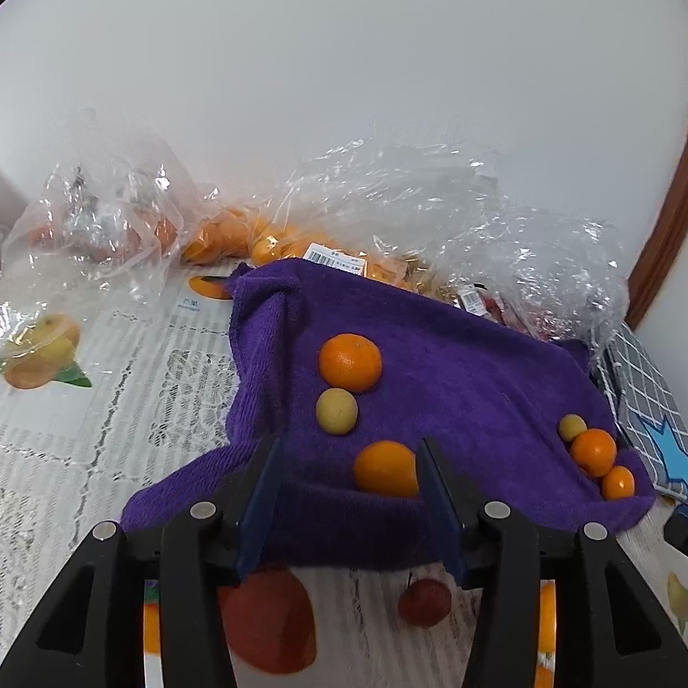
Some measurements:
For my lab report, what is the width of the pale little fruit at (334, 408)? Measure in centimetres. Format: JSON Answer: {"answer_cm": 2.3}
